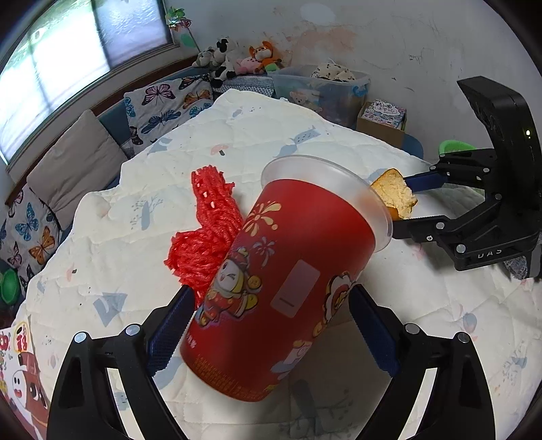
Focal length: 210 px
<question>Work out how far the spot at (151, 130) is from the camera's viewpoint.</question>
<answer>Around 38.7 inches.</answer>
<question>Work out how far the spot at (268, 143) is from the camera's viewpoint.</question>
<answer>Around 10.5 inches.</answer>
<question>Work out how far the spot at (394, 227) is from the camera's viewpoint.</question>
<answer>Around 5.9 inches.</answer>
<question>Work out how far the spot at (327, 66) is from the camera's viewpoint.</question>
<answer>Around 28.0 inches.</answer>
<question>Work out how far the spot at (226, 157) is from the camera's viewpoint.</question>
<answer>Around 10.1 inches.</answer>
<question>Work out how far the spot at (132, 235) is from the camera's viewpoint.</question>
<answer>Around 7.9 inches.</answer>
